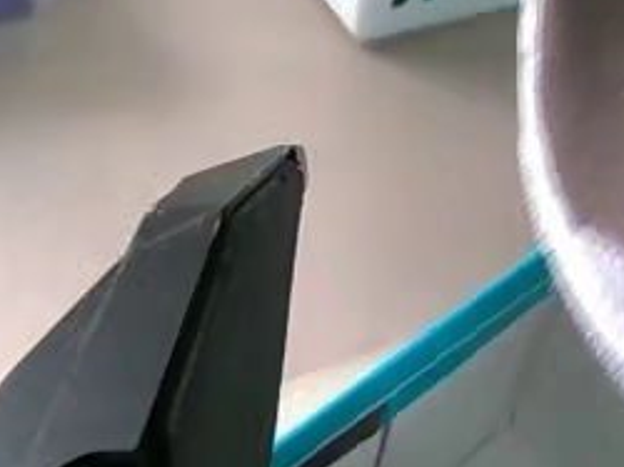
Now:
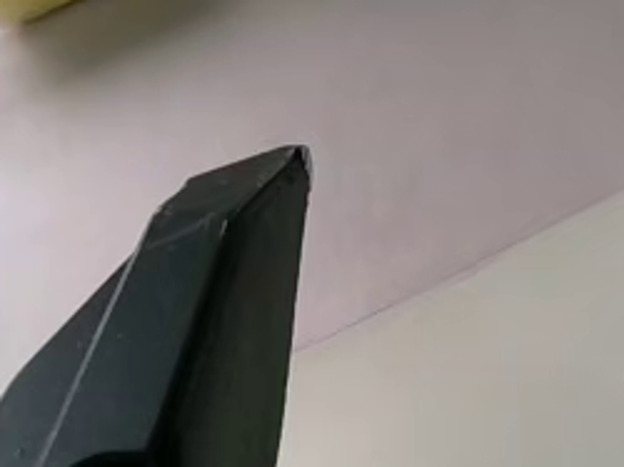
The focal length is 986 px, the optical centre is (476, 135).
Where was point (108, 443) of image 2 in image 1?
on the gripper
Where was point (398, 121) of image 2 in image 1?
out of view
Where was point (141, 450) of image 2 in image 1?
on the gripper
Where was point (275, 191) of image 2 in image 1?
on the gripper
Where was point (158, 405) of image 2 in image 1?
on the gripper
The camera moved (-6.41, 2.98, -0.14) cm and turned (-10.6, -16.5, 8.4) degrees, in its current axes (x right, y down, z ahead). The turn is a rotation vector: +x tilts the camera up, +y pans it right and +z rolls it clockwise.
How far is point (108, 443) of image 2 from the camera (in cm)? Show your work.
In image 1: it moves with the camera, so can't triangulate
Depth by eye ≈ 6.1 cm
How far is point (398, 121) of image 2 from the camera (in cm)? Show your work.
In image 1: out of view, so can't triangulate
Depth by eye ≈ 31.9 cm
